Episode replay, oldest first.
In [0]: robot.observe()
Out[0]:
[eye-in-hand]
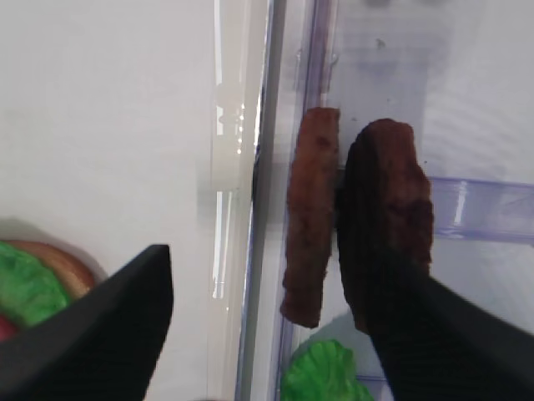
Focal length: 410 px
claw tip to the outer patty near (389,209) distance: 47 millimeters
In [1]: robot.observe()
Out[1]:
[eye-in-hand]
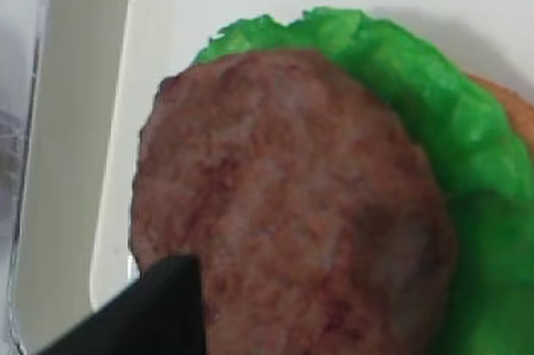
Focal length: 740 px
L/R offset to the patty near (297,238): 16 millimeters to the left
